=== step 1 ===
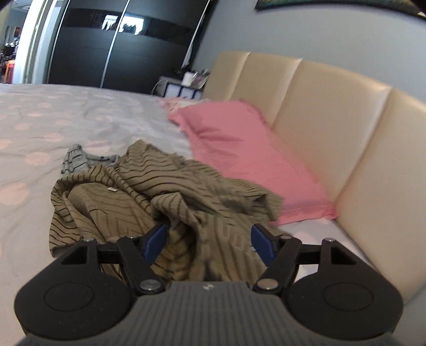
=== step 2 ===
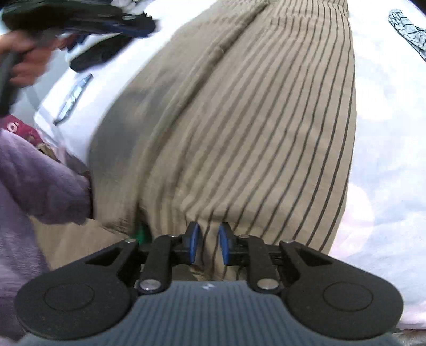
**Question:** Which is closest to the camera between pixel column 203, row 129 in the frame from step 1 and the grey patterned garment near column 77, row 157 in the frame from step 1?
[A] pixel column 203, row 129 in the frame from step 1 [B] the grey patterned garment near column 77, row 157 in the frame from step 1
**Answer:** [B] the grey patterned garment near column 77, row 157 in the frame from step 1

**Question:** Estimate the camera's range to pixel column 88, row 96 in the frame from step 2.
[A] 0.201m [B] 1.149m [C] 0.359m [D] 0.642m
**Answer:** [C] 0.359m

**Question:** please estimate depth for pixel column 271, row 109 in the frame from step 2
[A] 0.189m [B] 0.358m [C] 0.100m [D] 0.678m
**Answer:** [A] 0.189m

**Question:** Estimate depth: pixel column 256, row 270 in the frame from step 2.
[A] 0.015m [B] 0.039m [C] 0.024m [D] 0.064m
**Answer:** [D] 0.064m

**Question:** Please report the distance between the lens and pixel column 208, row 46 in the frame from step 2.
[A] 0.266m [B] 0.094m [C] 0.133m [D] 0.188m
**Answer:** [A] 0.266m

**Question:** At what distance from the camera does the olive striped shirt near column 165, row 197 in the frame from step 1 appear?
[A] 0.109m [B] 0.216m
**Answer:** [B] 0.216m

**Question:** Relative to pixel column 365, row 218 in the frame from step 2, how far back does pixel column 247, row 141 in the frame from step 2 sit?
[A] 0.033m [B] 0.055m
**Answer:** [B] 0.055m

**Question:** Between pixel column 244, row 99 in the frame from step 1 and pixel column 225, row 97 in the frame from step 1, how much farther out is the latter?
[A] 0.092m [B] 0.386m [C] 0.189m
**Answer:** [C] 0.189m

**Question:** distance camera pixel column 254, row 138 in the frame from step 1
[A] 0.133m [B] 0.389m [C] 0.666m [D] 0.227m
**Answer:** [C] 0.666m

